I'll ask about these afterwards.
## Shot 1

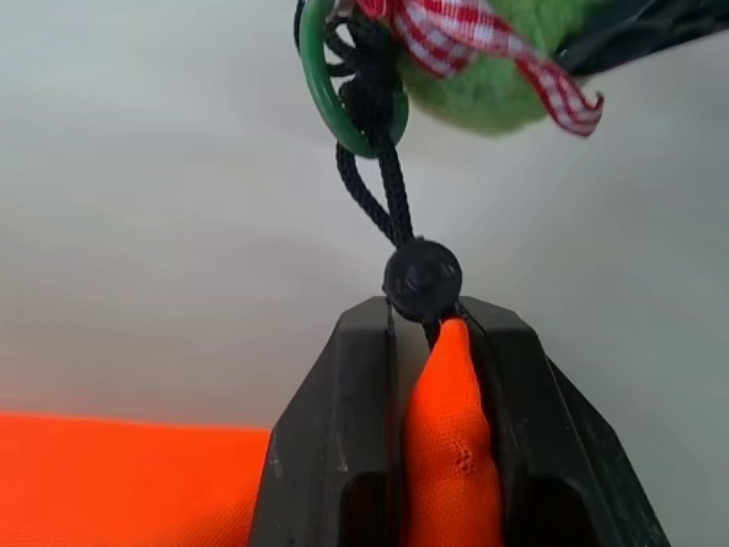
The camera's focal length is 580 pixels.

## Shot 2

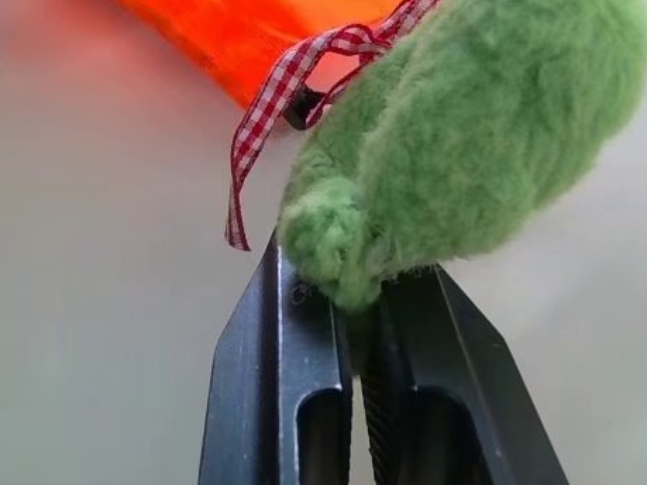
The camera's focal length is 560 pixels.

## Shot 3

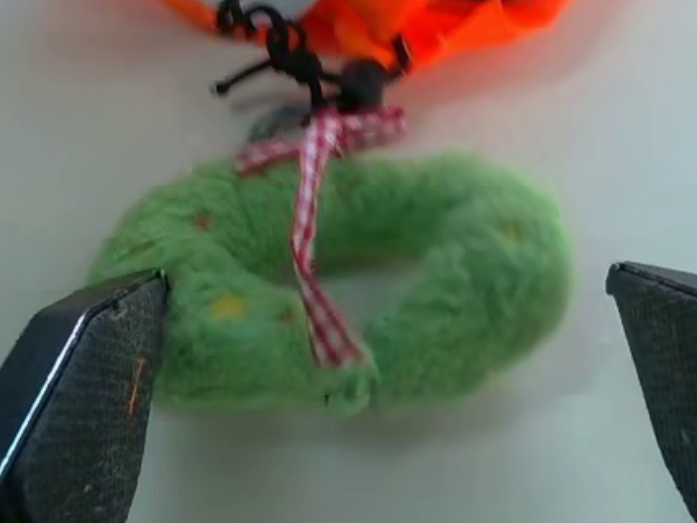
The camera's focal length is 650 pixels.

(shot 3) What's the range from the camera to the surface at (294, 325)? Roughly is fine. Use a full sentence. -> Seen from the camera, the surface at (294, 325) lies at a depth of 100 mm.
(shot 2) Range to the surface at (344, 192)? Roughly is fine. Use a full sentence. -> From the lens, the surface at (344, 192) is about 70 mm away.
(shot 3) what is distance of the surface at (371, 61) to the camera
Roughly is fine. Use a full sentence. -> The camera sees the surface at (371, 61) at a depth of 135 mm.
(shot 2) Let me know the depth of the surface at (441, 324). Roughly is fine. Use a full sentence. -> From the lens, the surface at (441, 324) is about 68 mm away.
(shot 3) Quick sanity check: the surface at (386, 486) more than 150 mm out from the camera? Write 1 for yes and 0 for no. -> 0
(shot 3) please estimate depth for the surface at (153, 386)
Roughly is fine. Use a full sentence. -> From where the picture was taken, the surface at (153, 386) is about 99 mm away.
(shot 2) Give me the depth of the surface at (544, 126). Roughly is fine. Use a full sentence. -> In camera coordinates, the surface at (544, 126) has a depth of 61 mm.
